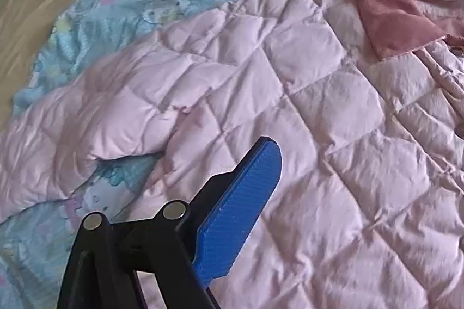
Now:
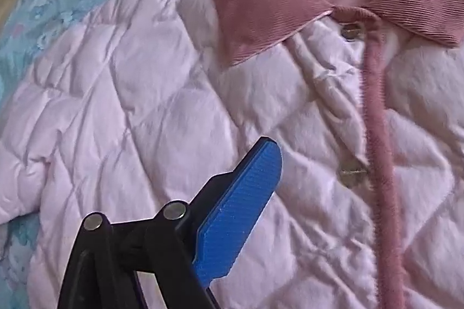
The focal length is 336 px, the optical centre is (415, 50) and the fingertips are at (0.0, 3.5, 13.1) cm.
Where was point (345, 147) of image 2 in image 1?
[460, 115]
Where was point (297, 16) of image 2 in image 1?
[425, 36]
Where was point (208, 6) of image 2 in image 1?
[354, 19]
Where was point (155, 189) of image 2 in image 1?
[318, 136]
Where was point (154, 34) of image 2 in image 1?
[307, 30]
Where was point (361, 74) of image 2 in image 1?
out of view
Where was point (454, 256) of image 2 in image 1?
out of view
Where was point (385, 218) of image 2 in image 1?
out of view
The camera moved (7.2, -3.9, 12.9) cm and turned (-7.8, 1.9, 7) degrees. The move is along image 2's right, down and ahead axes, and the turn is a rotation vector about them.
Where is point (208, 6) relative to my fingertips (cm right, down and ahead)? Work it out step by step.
Same point in image 1: (354, 19)
Lens distortion: too large to triangulate
Depth by eye ≈ 21.4 cm
Right of the camera ≈ -15.4 cm
Down from the camera ≈ -3.2 cm
From the fingertips = (right, down, depth) − fingertips = (-15.4, -3.2, 21.4) − (0.0, 3.5, 13.1) = (-15.4, -6.7, 8.3) cm
If I closed now, would that point be between the fingertips? no
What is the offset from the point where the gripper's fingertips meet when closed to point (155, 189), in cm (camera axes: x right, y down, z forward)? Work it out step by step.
Same point in image 1: (318, 136)
Lens distortion: too large to triangulate
Depth by eye ≈ 14.0 cm
Right of the camera ≈ -15.3 cm
Down from the camera ≈ 8.2 cm
From the fingertips = (right, down, depth) − fingertips = (-15.3, 8.2, 14.0) − (0.0, 3.5, 13.1) = (-15.3, 4.7, 0.9) cm
If I closed now, would that point be between the fingertips? no
